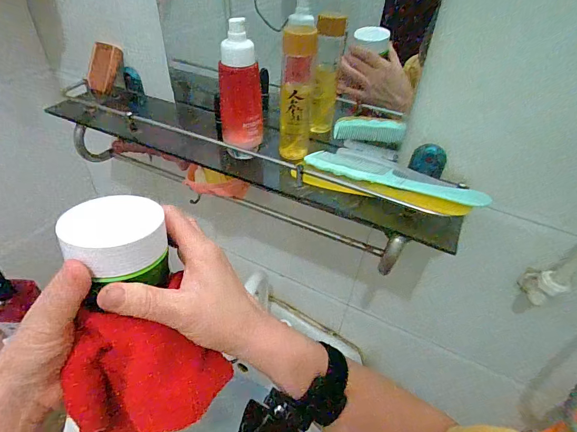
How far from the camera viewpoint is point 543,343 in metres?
0.506

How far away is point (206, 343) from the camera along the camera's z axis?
0.255 meters

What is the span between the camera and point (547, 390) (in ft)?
1.781

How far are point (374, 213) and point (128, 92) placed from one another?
46.7 cm

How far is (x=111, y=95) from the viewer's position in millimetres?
576

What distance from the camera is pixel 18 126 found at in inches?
25.31

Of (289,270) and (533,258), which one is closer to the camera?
(533,258)

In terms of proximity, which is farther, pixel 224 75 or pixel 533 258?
pixel 533 258

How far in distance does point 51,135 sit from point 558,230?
847 mm

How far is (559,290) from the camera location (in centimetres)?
41.0

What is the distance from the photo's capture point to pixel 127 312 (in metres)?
0.223

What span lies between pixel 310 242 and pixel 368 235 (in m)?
0.128

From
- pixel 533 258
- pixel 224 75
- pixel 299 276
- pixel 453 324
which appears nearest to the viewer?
pixel 224 75

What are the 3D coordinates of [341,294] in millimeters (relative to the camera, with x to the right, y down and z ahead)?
(101, 149, 663)

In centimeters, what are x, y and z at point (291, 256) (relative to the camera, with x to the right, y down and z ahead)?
(0.7, 8.0, 68.7)

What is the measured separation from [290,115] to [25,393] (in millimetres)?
347

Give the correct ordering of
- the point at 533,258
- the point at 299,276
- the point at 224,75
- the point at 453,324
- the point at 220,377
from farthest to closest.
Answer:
the point at 299,276 → the point at 453,324 → the point at 533,258 → the point at 224,75 → the point at 220,377

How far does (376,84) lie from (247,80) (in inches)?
13.48

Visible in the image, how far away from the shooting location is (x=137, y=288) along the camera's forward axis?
0.744 feet

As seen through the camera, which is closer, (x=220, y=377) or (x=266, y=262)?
(x=220, y=377)

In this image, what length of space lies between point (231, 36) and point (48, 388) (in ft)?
1.151

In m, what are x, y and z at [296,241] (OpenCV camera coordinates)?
(0.016, 0.049, 0.667)

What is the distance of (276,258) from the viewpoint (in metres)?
0.705
